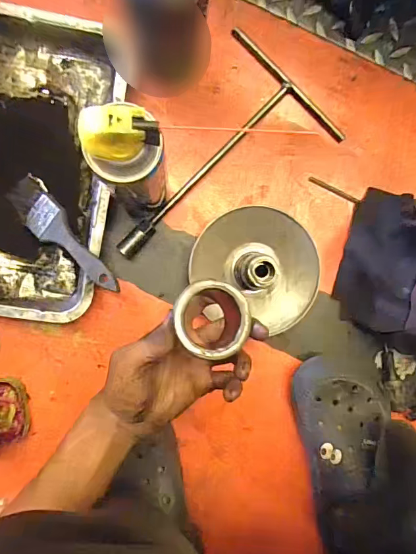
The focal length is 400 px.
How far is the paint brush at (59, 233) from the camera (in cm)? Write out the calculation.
Edge pixels: (24, 176), (118, 292)
Physical span across the view ≈ 17.5 cm
Span in the image = √((118 - 24)² + (292 - 176)²) = 149 px
Distance = focal length · physical span / span in the image = 400 · 17.5 / 149 = 47.0 cm
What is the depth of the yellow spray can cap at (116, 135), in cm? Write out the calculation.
Edge pixels: (77, 132), (144, 132)
Physical span across the view ≈ 4.7 cm
Span in the image = 144 - 77 = 67 px
Distance = focal length · physical span / span in the image = 400 · 4.7 / 67 = 28.1 cm
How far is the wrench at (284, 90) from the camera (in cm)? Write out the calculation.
Edge pixels: (292, 81), (120, 253)
Physical span across the view ≈ 30.5 cm
Span in the image = √((292 - 120)² + (253 - 81)²) = 243 px
Distance = focal length · physical span / span in the image = 400 · 30.5 / 243 = 50.2 cm
